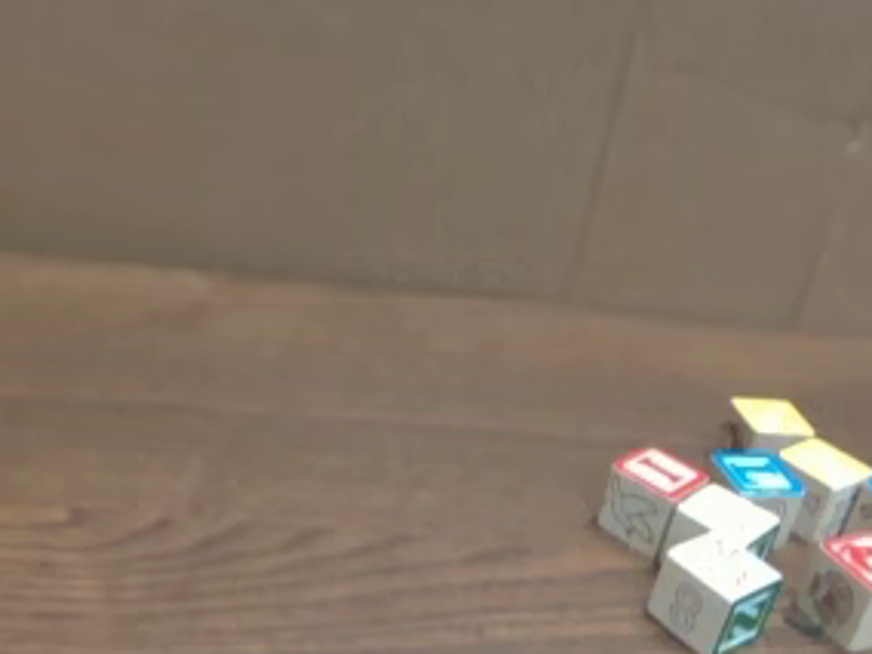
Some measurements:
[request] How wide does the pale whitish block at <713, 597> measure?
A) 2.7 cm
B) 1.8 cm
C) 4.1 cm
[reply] C
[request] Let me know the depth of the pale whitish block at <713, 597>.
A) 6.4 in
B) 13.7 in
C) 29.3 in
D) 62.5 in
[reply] B
